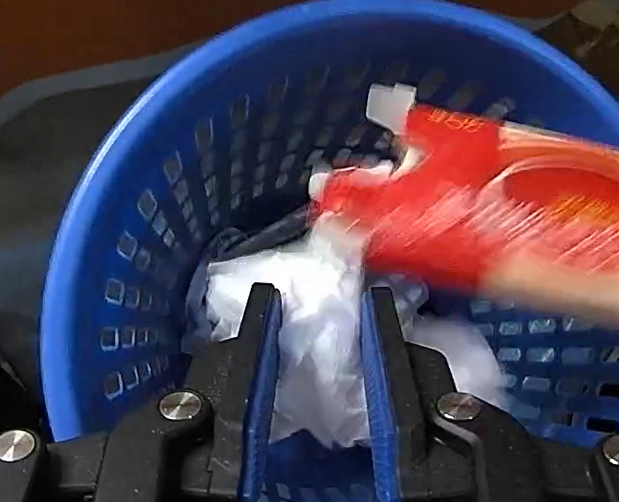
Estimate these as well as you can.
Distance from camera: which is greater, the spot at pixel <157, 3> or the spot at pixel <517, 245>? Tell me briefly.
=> The spot at pixel <157, 3> is farther.
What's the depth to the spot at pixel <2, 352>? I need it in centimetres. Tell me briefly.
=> Somewhere near 37.4 centimetres.
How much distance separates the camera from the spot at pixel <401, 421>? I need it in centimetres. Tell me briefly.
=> Depth: 8.1 centimetres.
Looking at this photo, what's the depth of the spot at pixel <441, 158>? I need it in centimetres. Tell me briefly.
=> 17.1 centimetres.
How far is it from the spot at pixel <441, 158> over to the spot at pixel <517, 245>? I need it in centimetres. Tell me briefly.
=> It comes to 4.2 centimetres.
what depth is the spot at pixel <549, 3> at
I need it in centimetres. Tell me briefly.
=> Close to 35.4 centimetres.
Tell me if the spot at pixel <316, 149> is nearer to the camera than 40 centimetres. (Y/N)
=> Y
